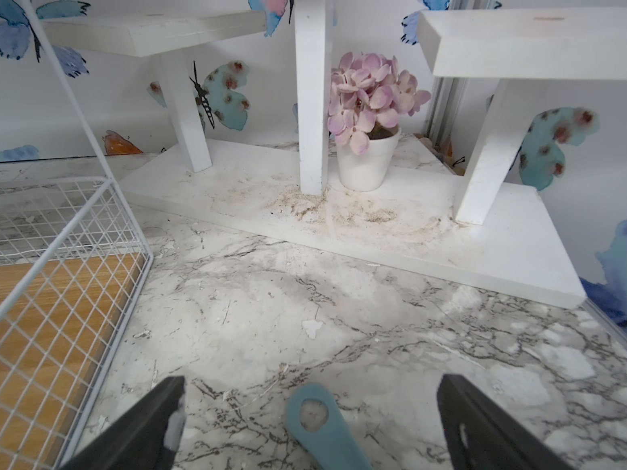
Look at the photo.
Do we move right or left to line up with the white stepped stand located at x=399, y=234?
Right.

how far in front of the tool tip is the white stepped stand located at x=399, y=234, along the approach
168 mm.

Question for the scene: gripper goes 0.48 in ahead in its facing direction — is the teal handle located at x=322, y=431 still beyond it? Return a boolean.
True

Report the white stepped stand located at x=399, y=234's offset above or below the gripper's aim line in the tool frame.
Down by 21 mm.

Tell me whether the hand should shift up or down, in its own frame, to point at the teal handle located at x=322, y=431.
Down.

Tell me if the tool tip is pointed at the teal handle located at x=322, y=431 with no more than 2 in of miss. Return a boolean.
False

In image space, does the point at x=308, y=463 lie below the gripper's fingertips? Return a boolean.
True.

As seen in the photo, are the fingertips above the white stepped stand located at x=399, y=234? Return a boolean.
False.

